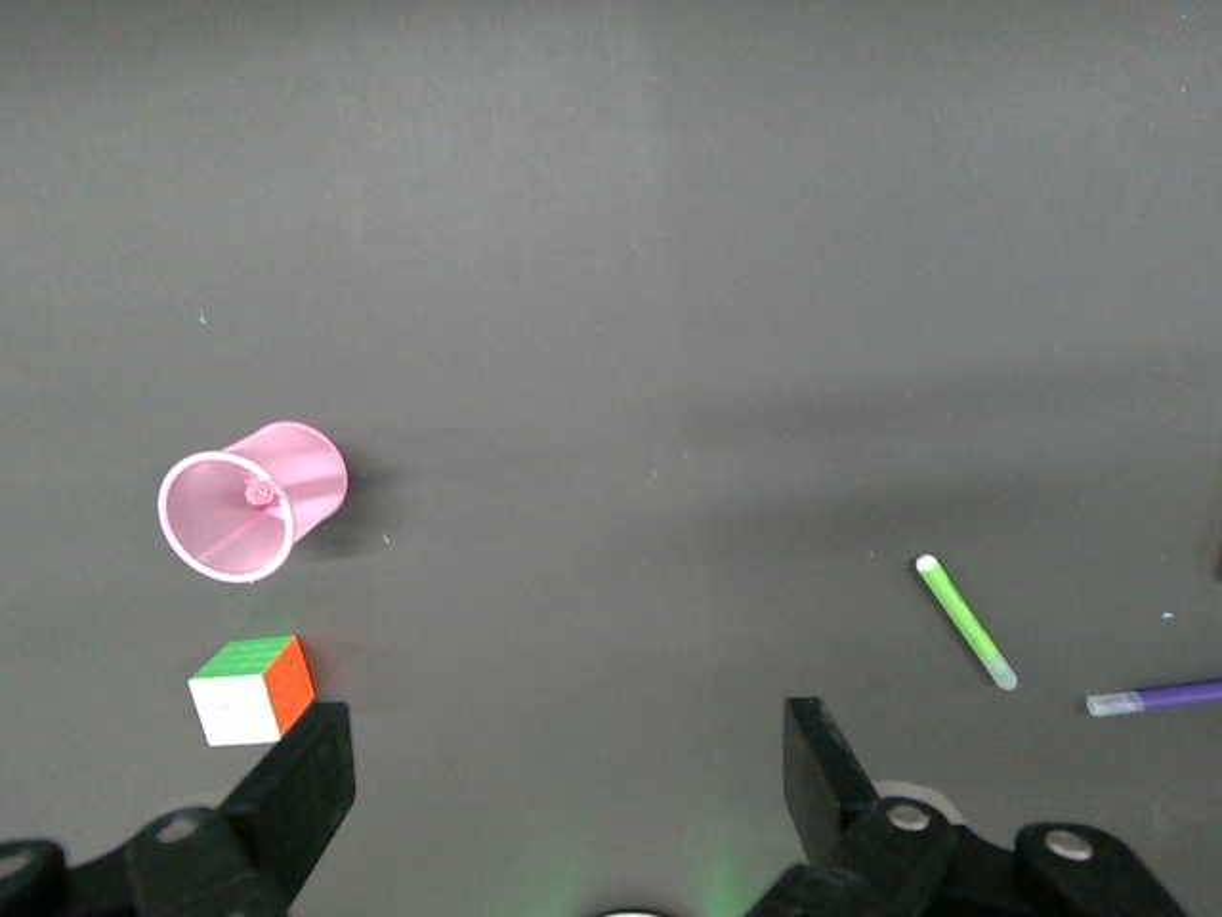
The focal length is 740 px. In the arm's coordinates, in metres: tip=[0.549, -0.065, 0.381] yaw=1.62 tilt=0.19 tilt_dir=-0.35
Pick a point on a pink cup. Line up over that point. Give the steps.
Pink cup: at (287, 488)
Spot straight below the gripper: (642, 412)
Gap right in the picture: about -0.228 m
Gap up in the picture: about -0.031 m
Picture right, in the arm's axes = (cos(yaw), sin(yaw)) = (cos(1.62), sin(1.62)) = (-0.049, 0.999)
Picture up, in the arm's axes = (-sin(yaw), cos(yaw)) = (-0.999, -0.049)
Move = gap right * picture right + gap up * picture up = -0.228 * (-0.049, 0.999) + (-0.031) * (-0.999, -0.049) = (0.042, -0.226) m
Target = tip + move = (0.549, -0.065) + (0.042, -0.226) = (0.591, -0.291) m
Length of the move = sqrt(0.042^2 + (-0.226)^2) = 0.230 m
Lined up before moving (within 0.02 m)? 0.230 >= 0.02, so no
